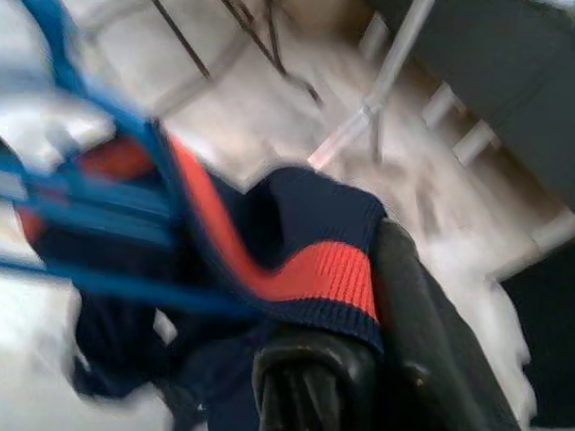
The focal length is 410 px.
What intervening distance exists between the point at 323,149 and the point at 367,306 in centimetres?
113.5

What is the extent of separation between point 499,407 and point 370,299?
38 mm

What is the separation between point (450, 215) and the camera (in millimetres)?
1291

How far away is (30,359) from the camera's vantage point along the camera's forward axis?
0.790 m

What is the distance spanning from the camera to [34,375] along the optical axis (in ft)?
2.556

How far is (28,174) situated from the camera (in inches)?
6.24

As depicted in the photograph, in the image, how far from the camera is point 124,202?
0.494 ft

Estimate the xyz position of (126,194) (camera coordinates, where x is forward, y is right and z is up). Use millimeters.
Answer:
(149, -59, 8)

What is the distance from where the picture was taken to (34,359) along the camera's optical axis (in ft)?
2.596

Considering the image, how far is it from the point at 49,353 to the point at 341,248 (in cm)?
91.1

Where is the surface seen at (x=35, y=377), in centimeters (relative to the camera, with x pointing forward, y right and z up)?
(77.9, -47.5, -30.5)

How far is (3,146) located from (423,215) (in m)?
1.205

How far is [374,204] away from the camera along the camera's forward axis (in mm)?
90

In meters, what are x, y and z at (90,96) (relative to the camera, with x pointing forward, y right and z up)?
(0.168, -0.082, 0.049)

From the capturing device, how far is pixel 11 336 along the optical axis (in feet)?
2.614

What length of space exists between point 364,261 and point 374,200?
0.028m

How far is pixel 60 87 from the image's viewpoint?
0.533ft
